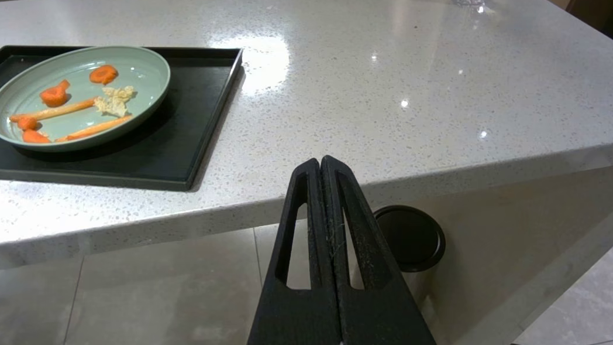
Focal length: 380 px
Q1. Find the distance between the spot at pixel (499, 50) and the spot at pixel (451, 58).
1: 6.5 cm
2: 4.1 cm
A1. 1

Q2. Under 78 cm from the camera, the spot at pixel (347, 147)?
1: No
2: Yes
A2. 2

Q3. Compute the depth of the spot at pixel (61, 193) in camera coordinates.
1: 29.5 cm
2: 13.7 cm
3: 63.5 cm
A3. 1

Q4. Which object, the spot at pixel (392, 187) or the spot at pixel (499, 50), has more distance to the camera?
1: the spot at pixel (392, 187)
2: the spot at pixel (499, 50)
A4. 2

